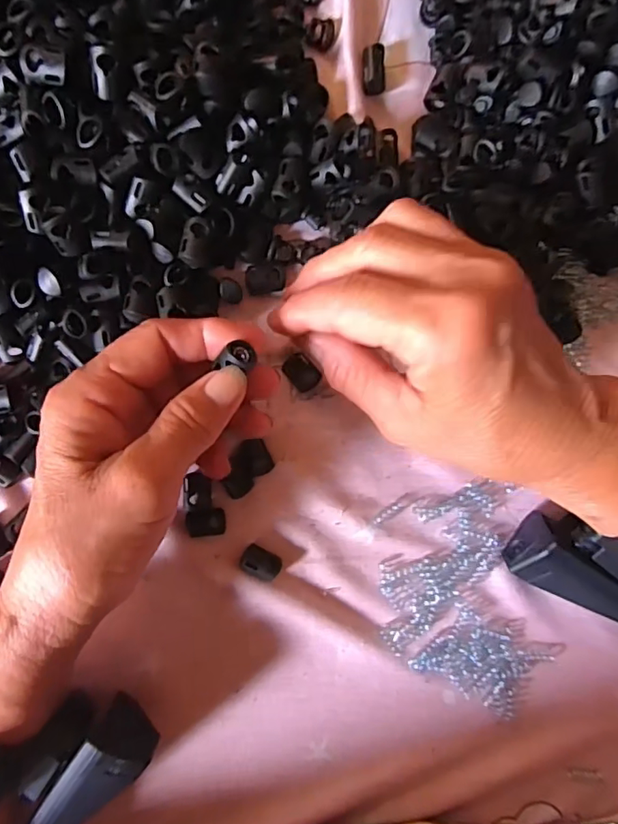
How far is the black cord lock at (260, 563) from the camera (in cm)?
27.0
